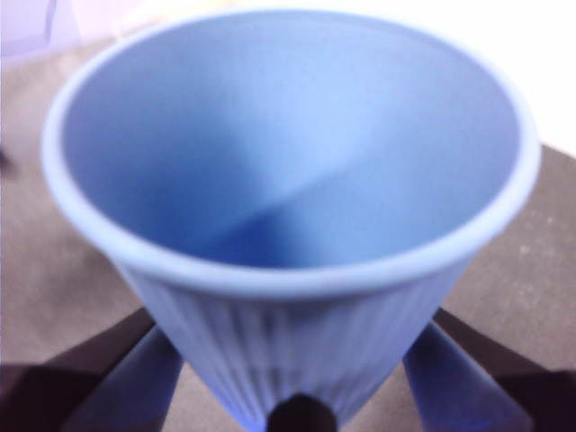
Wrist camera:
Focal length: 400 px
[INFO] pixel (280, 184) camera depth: 0.119 m
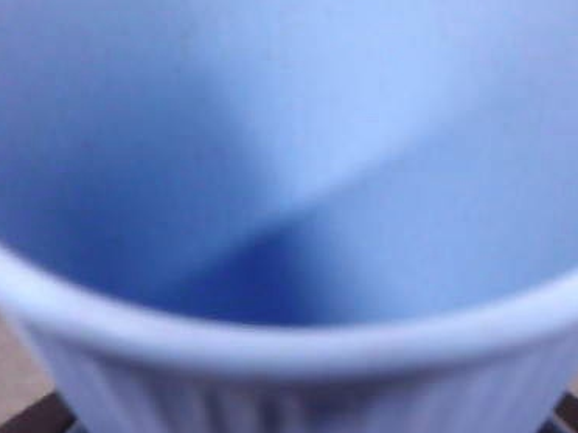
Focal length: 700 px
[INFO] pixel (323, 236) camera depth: 0.128 m
